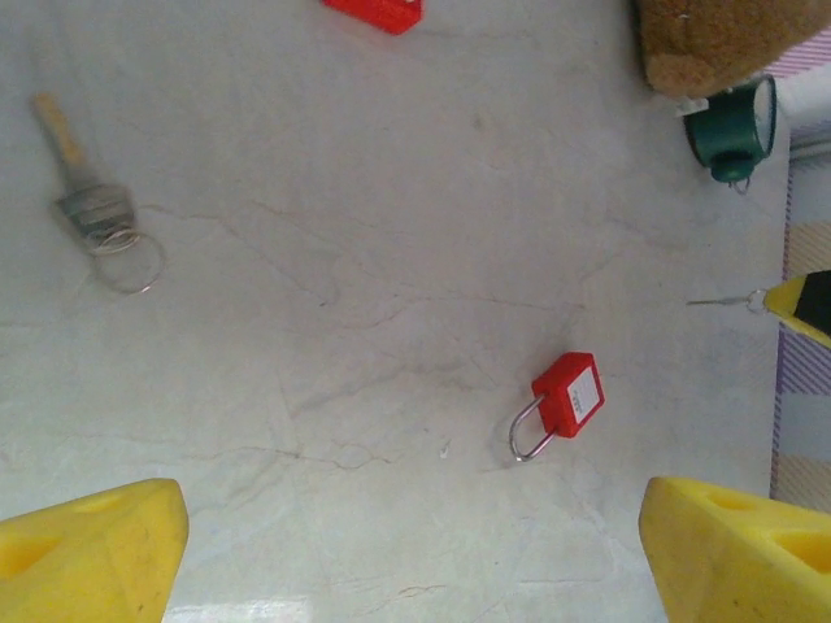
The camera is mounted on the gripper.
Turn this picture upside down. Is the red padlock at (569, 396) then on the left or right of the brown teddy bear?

right

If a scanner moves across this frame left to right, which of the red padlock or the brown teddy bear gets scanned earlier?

the red padlock

